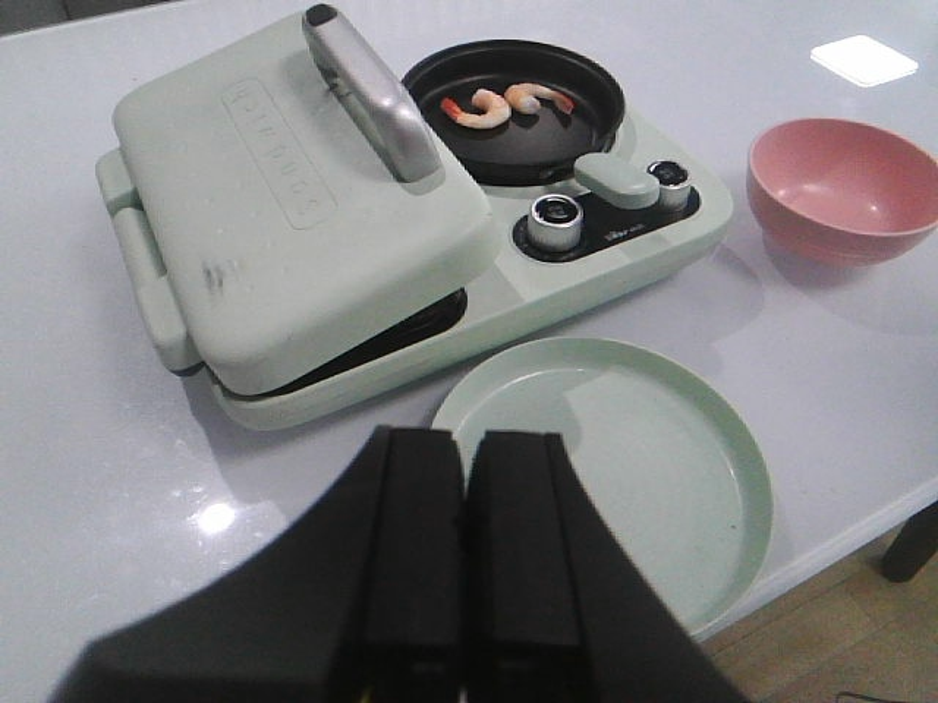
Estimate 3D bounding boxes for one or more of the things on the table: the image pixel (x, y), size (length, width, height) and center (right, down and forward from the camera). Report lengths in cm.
- white electric grill: [290, 224]; [36.0, 24.0, 16.7]; [-3.1, -11.7, 45.4] cm

